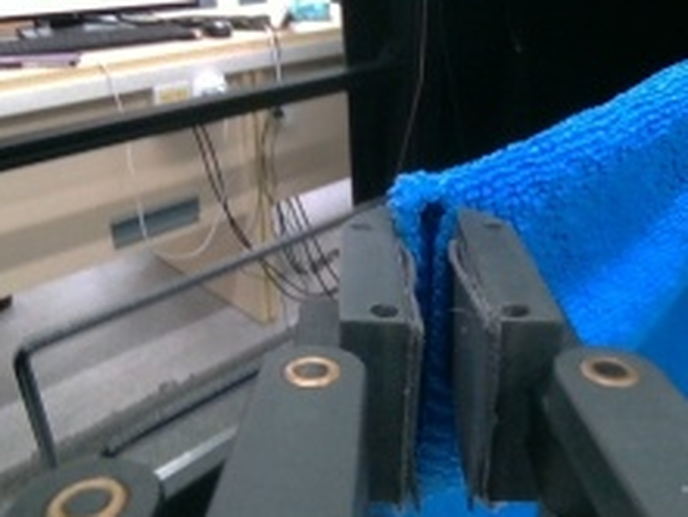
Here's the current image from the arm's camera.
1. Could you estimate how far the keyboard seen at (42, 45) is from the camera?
1.31 meters
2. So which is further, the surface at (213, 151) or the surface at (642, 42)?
the surface at (213, 151)
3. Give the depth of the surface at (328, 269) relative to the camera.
1.99 meters
